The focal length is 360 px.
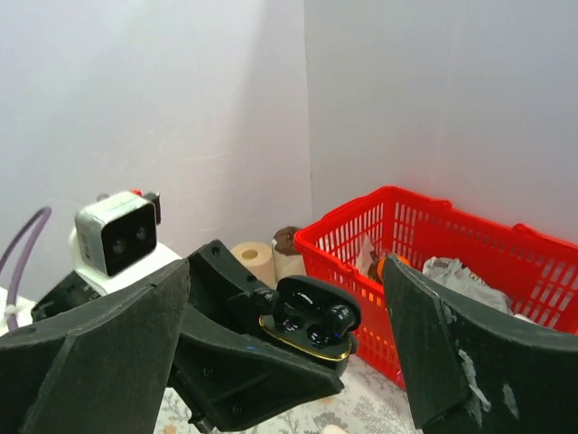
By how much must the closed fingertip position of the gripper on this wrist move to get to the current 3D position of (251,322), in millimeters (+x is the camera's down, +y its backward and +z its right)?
(47, -82, -23)

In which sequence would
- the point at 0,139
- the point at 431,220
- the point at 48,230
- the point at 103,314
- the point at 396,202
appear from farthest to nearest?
1. the point at 396,202
2. the point at 431,220
3. the point at 48,230
4. the point at 0,139
5. the point at 103,314

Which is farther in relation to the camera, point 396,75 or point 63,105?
point 396,75

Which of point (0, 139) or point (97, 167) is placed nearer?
point (0, 139)

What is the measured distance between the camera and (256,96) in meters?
0.86

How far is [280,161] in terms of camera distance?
3.235ft

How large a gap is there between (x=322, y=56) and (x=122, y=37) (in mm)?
455

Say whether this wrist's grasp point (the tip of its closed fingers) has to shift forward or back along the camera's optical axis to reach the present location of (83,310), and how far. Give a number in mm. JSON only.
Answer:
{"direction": "back", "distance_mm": 59}

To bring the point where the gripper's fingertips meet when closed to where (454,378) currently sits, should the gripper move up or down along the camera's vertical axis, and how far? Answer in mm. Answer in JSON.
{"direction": "down", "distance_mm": 19}

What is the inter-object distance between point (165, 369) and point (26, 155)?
687mm

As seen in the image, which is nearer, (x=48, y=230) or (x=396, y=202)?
(x=48, y=230)

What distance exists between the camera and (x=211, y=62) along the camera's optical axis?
0.77 metres

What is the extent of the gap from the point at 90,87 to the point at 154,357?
694 mm

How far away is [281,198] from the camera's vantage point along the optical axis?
3.407ft

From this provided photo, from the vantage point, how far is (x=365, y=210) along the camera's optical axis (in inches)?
31.37

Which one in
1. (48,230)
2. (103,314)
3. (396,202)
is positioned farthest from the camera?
(396,202)

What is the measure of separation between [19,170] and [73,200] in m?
0.10

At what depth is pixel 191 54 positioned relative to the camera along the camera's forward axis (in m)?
0.74

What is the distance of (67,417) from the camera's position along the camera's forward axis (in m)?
0.07

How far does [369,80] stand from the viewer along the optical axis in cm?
79.9

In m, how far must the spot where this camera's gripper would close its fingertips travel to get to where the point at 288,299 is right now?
0.07

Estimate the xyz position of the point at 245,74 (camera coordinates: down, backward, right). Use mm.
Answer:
(-341, -826, -103)

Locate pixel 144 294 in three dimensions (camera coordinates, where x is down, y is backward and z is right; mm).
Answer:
(21, -103, -42)

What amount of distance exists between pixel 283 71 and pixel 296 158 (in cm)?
23.9

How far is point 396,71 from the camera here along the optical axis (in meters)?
0.74

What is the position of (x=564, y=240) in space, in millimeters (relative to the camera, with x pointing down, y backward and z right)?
(33, -617, 483)

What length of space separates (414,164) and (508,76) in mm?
250
